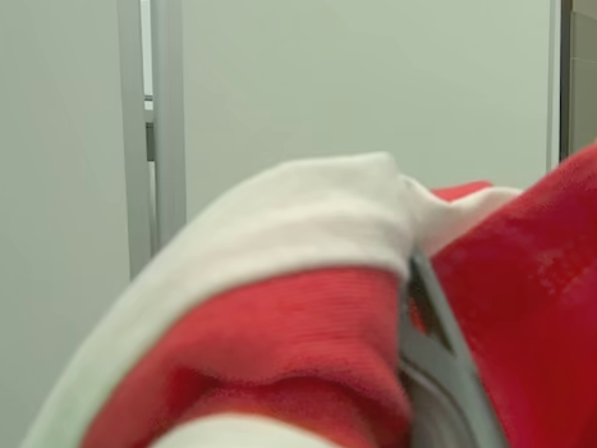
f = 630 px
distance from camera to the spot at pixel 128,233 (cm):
81.1
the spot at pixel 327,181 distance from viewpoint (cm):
6.7
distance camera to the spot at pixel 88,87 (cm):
76.9
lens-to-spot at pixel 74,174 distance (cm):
76.5
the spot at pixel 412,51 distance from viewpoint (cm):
112.4
